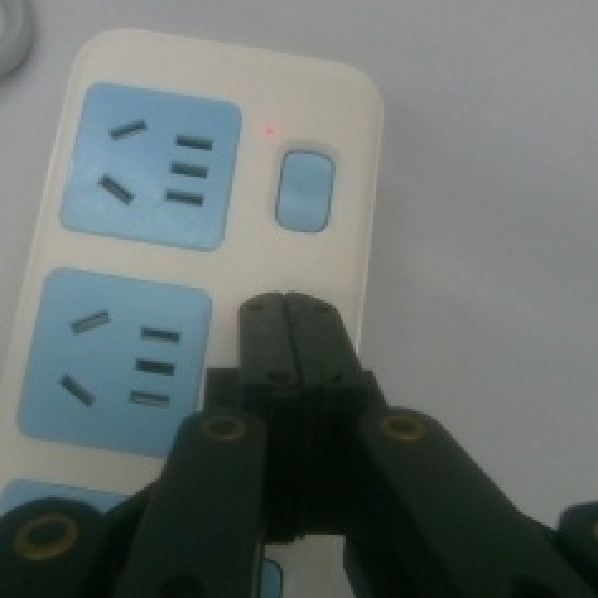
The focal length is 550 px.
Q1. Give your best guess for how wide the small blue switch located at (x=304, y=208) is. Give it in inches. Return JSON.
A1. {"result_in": 0.5}

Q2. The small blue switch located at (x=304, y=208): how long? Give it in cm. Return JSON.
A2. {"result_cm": 1.8}

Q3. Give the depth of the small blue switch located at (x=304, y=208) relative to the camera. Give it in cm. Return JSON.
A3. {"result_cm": 11.7}

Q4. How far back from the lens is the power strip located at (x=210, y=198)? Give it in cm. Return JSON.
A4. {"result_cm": 11.6}

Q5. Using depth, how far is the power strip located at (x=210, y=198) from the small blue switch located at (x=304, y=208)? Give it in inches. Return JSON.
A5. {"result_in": 0.8}

